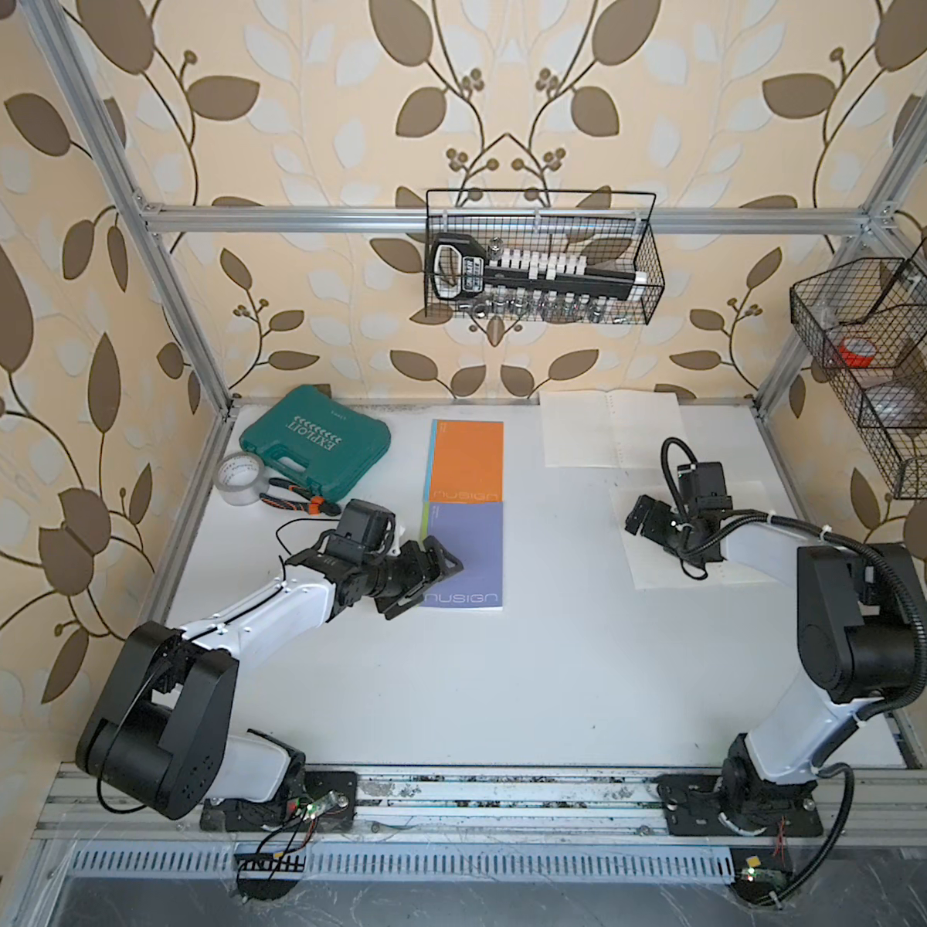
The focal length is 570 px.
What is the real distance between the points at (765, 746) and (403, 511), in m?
0.65
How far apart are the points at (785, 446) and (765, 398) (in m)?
0.11
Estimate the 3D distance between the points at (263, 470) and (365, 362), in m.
0.31
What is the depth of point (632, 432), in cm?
118.1
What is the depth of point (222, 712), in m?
0.45
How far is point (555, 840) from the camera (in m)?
0.73
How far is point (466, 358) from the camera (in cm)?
118.0
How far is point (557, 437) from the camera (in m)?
1.18
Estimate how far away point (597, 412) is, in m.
1.21
